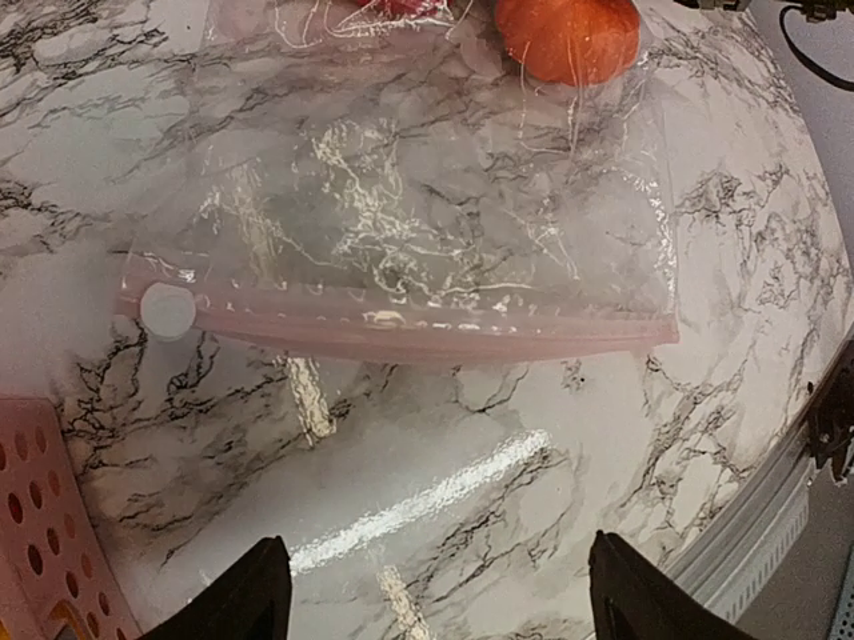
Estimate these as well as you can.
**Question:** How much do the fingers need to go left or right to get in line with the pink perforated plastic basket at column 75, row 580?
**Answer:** left: 10.9 centimetres

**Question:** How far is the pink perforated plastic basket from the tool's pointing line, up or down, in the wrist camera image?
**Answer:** down: 1.9 centimetres

